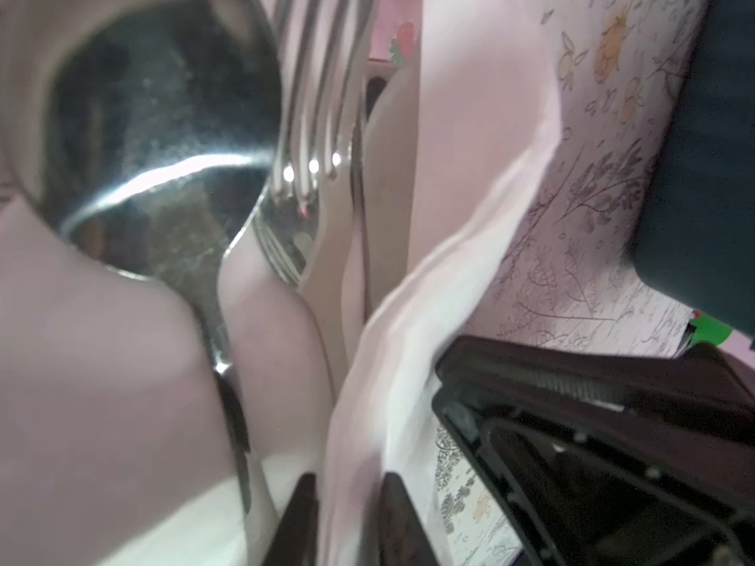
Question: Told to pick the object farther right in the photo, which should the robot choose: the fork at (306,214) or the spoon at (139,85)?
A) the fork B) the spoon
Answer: A

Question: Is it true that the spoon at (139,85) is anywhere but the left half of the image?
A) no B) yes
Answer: A

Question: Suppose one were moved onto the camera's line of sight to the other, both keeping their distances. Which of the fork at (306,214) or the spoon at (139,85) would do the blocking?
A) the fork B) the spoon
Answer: B

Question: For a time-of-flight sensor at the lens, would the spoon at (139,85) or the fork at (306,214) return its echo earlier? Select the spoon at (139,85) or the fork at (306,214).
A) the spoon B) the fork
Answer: A

